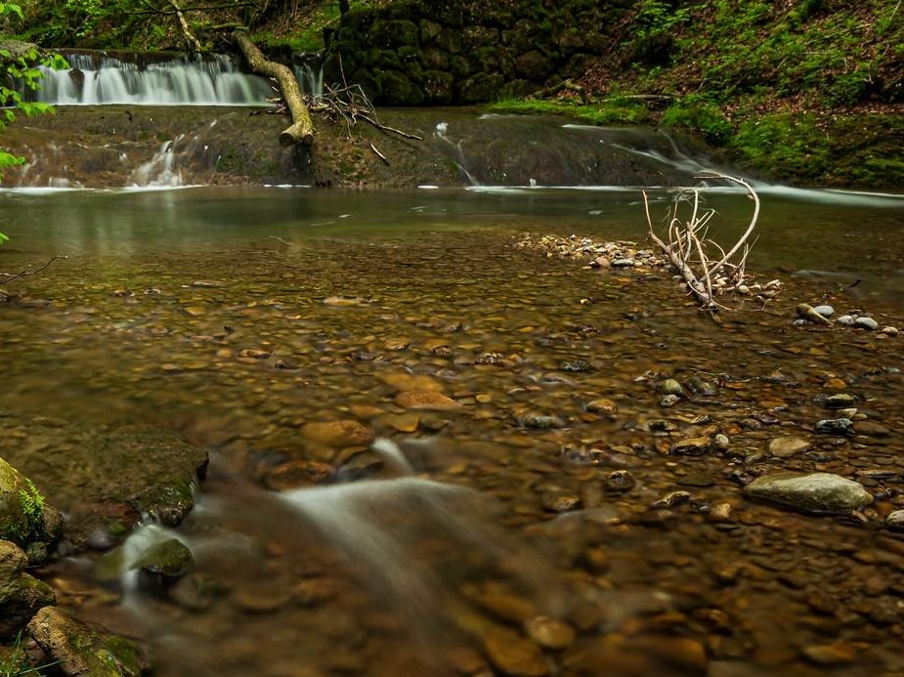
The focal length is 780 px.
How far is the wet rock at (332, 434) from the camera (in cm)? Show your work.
Opposite edges: (303, 436), (371, 431)
Real span ≈ 36.5 cm
Apparent span = √((371 - 303)² + (436 - 431)²) = 68 px
Distance = focal length × real span / apparent span = 780 × 36.5 / 68 = 418.7 cm
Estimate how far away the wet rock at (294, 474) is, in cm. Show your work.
Opposite edges: (262, 479), (334, 468)
Real span ≈ 35.6 cm
Apparent span = √((334 - 262)² + (479 - 468)²) = 73 px
Distance = focal length × real span / apparent span = 780 × 35.6 / 73 = 380.4 cm
